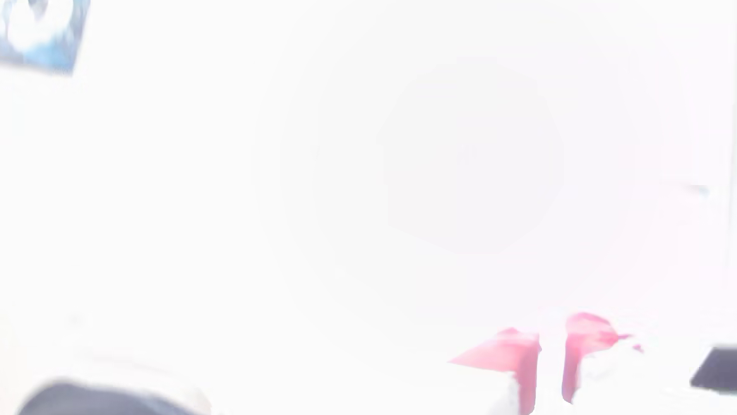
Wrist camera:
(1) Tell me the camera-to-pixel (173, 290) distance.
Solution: 1.70 m.
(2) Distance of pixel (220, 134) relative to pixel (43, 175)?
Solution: 0.45 m.
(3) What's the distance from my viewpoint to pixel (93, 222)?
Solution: 1.67 m.
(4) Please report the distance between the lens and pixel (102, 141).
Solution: 1.68 m.
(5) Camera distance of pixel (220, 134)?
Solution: 1.75 m.
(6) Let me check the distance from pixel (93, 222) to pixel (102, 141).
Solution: 0.18 m.
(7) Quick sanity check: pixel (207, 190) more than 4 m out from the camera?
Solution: No.
